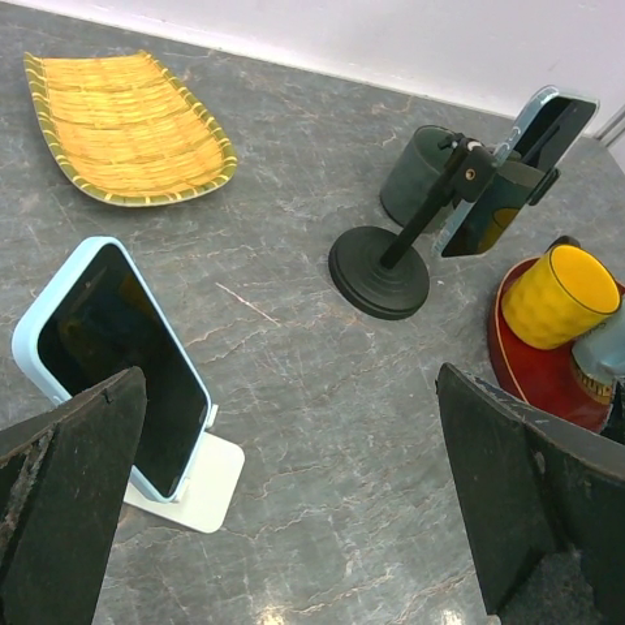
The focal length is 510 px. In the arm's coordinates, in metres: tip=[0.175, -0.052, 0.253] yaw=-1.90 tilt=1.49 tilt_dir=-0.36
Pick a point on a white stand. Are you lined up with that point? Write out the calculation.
White stand: pixel (203, 501)
Where the gripper would land if lowered straight down: (169, 538)
Offset right in the image ≈ 0.019 m
Offset up in the image ≈ 0.024 m
Image right, in the arm's axes = (cos(yaw), sin(yaw)) = (cos(-1.90), sin(-1.90)) = (-0.323, -0.946)
Image up, in the arm's axes = (-sin(yaw), cos(yaw)) = (0.946, -0.323)
Move = offset right × image right + offset up × image up = 0.019 × (-0.323, -0.946) + 0.024 × (0.946, -0.323) = (0.017, -0.026) m
New position = tip + move = (0.175, -0.052) + (0.017, -0.026) = (0.192, -0.078) m
Length of the move = √(0.017² + (-0.026)²) = 0.031 m
Lined up (within 0.02 m)? 0.031 ≥ 0.02, so no
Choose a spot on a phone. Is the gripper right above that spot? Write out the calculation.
Phone: pixel (554, 117)
Where the gripper would land if lowered straight down: (169, 538)
Offset right in the image ≈ 0.196 m
Offset up in the image ≈ 0.241 m
Image right, in the arm's axes = (cos(yaw), sin(yaw)) = (cos(-1.90), sin(-1.90)) = (-0.323, -0.946)
Image up, in the arm's axes = (-sin(yaw), cos(yaw)) = (0.946, -0.323)
Move = offset right × image right + offset up × image up = 0.196 × (-0.323, -0.946) + 0.241 × (0.946, -0.323) = (0.165, -0.263) m
New position = tip + move = (0.175, -0.052) + (0.165, -0.263) = (0.340, -0.315) m
Length of the move = √(0.165² + (-0.263)²) = 0.310 m
Lined up (within 0.02 m)? 0.310 ≥ 0.02, so no
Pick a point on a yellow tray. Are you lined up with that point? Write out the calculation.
Yellow tray: pixel (128, 133)
Where the gripper would land if lowered straight down: (169, 538)
Offset right in the image ≈ -0.095 m
Offset up in the image ≈ 0.372 m
Image right, in the arm's axes = (cos(yaw), sin(yaw)) = (cos(-1.90), sin(-1.90)) = (-0.323, -0.946)
Image up, in the arm's axes = (-sin(yaw), cos(yaw)) = (0.946, -0.323)
Move = offset right × image right + offset up × image up = -0.095 × (-0.323, -0.946) + 0.372 × (0.946, -0.323) = (0.383, -0.030) m
New position = tip + move = (0.175, -0.052) + (0.383, -0.030) = (0.558, -0.082) m
Length of the move = √(0.383² + (-0.030)²) = 0.384 m
Lined up (within 0.02 m)? 0.384 ≥ 0.02, so no
